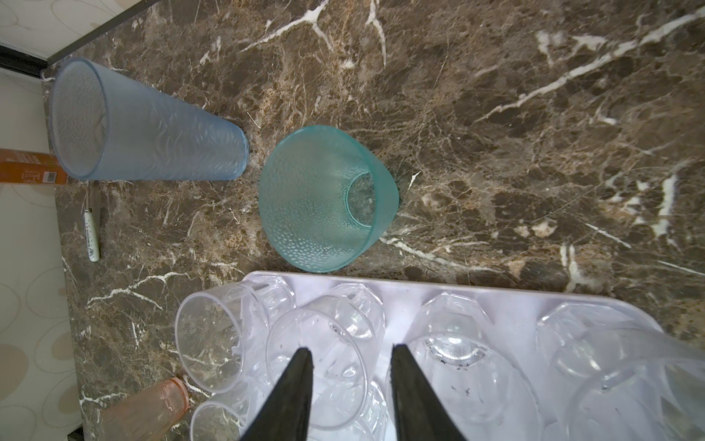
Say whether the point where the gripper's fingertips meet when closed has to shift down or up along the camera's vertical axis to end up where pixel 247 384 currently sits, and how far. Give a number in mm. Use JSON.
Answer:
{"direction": "down", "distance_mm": 89}

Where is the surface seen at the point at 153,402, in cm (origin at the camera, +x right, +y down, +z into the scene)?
(-27.5, 23.8, 34.1)

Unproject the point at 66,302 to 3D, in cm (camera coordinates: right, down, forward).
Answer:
(-59.0, 16.2, 50.8)

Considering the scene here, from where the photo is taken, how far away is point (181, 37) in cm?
33.3

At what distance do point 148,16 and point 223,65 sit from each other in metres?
0.168

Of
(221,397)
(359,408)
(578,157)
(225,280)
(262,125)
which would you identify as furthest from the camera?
(225,280)

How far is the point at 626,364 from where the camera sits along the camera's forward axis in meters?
0.113

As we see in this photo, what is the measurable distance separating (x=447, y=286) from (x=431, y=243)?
0.038 m

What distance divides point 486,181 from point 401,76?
0.118m

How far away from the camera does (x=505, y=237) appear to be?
20.8 centimetres

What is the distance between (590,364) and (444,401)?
14.4 cm

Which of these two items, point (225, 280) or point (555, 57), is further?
point (225, 280)

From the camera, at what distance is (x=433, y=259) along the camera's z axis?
0.756ft

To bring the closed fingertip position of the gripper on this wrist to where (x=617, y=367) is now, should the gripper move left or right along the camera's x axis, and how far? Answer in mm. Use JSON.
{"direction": "right", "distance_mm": 125}

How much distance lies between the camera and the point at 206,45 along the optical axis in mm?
318

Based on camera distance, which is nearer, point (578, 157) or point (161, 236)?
point (578, 157)

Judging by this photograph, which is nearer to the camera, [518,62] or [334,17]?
[518,62]

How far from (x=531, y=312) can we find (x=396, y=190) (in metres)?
0.144

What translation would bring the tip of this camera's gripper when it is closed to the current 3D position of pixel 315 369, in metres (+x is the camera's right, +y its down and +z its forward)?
(-0.030, 0.072, 0.120)

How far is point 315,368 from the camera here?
214mm

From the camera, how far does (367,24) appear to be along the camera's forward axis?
0.787ft

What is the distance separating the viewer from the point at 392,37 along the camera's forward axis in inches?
9.12

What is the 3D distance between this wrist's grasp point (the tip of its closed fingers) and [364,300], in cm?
14.9

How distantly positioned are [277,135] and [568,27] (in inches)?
10.70

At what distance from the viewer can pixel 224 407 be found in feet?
0.700

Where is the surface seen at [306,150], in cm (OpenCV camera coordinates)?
(-2.8, -3.9, 15.3)

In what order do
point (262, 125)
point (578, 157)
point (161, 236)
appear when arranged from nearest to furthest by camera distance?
1. point (578, 157)
2. point (262, 125)
3. point (161, 236)
